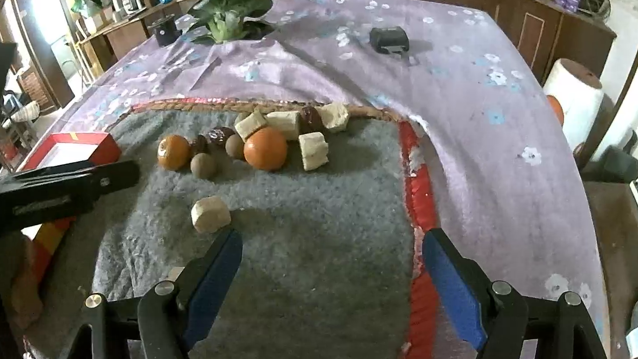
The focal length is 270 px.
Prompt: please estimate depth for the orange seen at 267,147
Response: Roughly 204mm from the viewpoint.

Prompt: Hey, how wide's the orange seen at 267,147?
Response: About 35mm across.

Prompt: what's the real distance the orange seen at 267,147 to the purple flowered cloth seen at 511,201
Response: Around 195mm.

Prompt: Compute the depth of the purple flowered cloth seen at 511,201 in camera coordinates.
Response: The camera is 176mm from the purple flowered cloth seen at 511,201.

